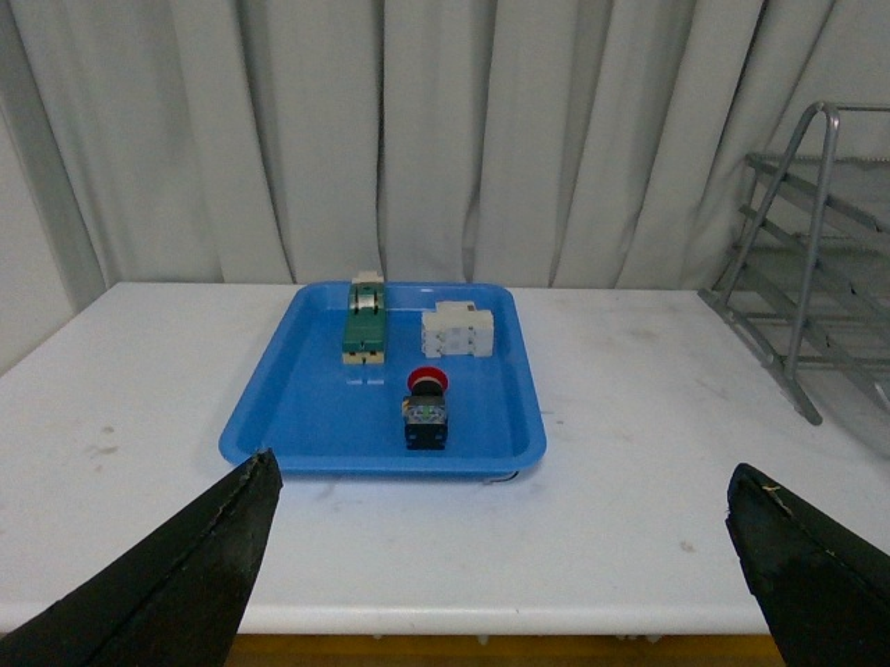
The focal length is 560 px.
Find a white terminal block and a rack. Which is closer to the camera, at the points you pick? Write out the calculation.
White terminal block: at (455, 330), depth ~ 59.6 cm
Rack: at (801, 291), depth ~ 53.2 cm
Depths: 53.2 < 59.6
Closer: rack
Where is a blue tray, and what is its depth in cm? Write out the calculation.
Location: (326, 413)
Opposite edges: (251, 376), (531, 380)
Apparent span = sqrt((531 - 251)**2 + (380 - 376)**2) = 280 px
True span ~ 26.3 cm
Depth = focal length * true span / apparent span = 560 * 26.3 / 280 = 52.6 cm
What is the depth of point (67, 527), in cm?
41.4
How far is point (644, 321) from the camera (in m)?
0.686
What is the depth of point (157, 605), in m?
0.066
